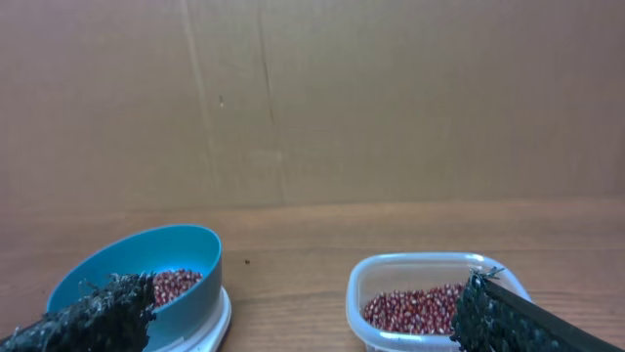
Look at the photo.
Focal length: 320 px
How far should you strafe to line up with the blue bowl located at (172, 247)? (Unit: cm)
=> left: 18.1 cm
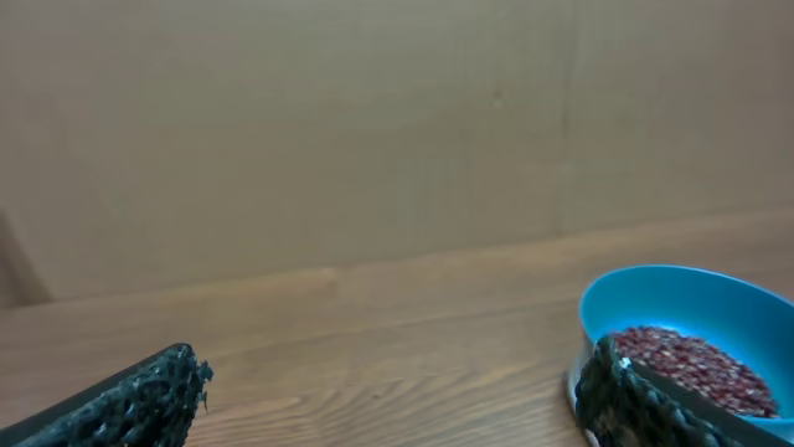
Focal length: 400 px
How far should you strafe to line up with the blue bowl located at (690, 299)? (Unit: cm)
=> right: 27.2 cm
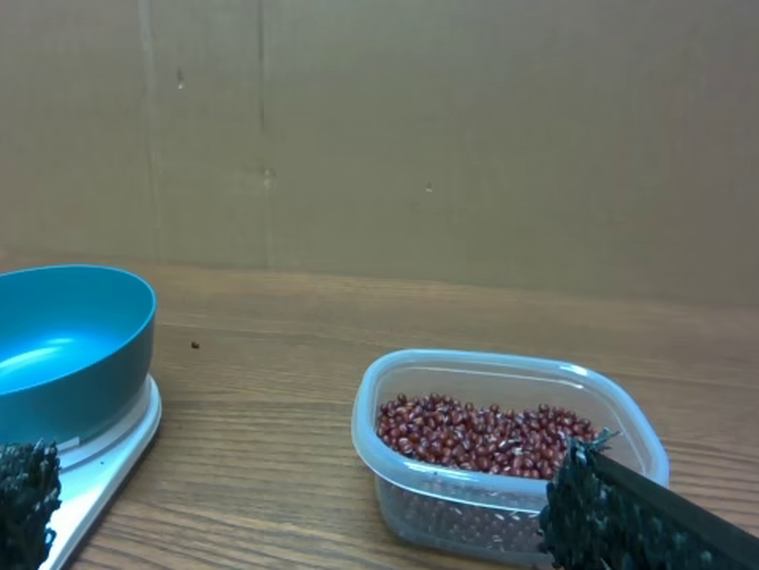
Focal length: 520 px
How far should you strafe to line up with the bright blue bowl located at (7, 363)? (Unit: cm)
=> left: 22.7 cm
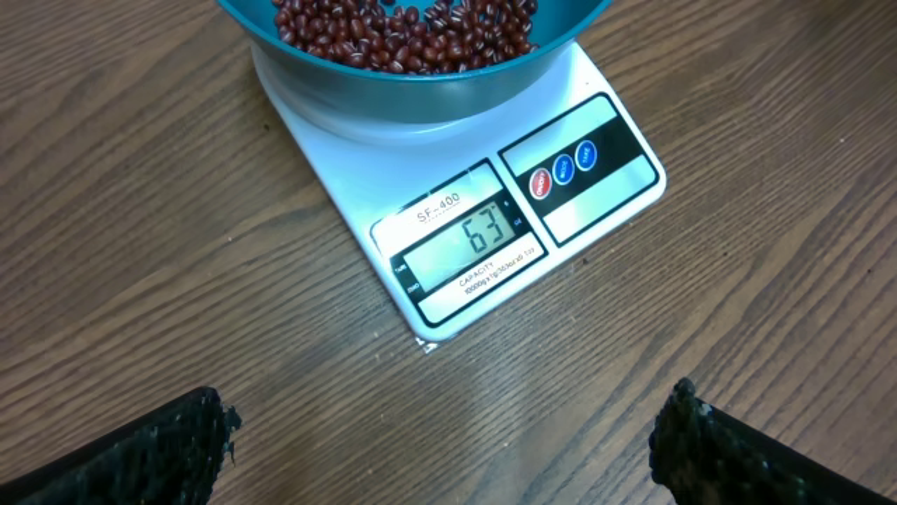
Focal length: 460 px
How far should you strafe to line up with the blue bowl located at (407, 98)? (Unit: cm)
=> left: 1.4 cm
